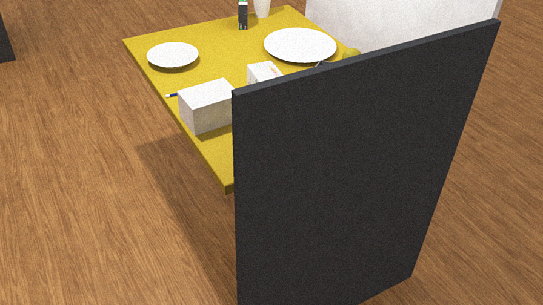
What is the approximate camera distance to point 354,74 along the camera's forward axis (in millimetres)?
898

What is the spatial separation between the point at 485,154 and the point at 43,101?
2039 millimetres

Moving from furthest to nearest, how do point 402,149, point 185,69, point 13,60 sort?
1. point 13,60
2. point 185,69
3. point 402,149

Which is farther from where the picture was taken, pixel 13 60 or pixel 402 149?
pixel 13 60

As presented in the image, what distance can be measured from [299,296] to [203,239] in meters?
0.522

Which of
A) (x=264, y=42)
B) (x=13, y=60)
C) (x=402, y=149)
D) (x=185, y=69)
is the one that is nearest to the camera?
(x=402, y=149)

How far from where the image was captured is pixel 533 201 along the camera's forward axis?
1.897 m

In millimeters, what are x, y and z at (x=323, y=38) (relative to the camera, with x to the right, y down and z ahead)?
(165, -358, 1529)

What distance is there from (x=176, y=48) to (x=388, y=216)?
0.782m

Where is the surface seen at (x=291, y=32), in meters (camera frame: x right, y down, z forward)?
(0.065, -0.384, 1.556)

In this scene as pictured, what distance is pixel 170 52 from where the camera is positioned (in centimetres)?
144.7

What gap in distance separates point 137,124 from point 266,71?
1.134 meters

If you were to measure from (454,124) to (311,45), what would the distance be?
530 millimetres

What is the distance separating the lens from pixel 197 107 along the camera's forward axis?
1.110 m

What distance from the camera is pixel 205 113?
1.131 m

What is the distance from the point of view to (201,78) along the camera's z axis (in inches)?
53.21

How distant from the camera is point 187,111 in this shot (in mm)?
1139

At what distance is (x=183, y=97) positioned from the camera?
1.139m

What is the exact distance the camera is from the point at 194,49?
1429 millimetres

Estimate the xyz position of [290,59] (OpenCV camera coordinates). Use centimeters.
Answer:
(5.6, -27.3, 142.3)

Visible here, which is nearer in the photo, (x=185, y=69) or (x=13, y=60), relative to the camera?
(x=185, y=69)

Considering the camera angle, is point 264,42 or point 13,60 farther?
point 13,60

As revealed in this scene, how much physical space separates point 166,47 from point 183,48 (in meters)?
0.050
